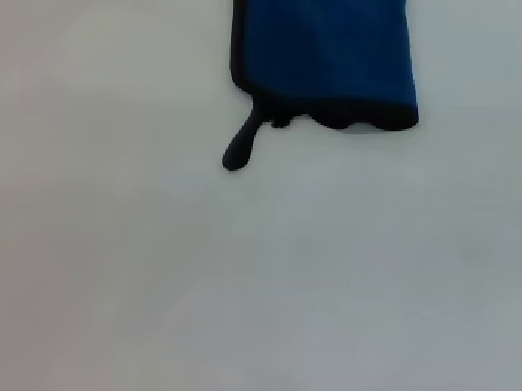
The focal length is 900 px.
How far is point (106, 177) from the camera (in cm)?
52.3
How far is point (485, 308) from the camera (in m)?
0.491
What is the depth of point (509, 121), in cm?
54.8
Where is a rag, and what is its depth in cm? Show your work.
Pixel: (321, 46)
Edge pixels: (231, 69), (411, 67)
Size in the image = sqrt((411 - 231)^2 + (69 - 67)^2) = 180 px
Real size: about 11.1 cm
Distance = focal length * real size / size in the image = 900 * 11.1 / 180 = 55.5 cm
